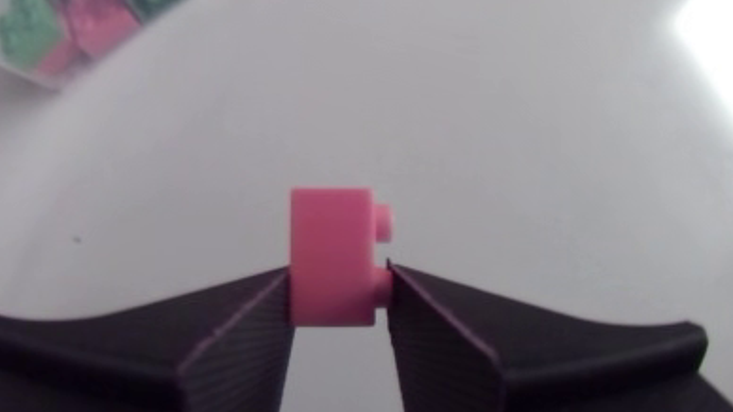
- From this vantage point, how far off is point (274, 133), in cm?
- Around 19.0 cm.
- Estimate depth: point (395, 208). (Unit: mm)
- Close to 187 mm.
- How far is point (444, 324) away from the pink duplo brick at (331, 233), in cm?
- approx 3.7 cm
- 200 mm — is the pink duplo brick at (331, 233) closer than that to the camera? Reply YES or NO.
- YES
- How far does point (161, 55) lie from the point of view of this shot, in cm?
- Approximately 19.3 cm.
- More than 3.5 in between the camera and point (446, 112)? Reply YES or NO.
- YES
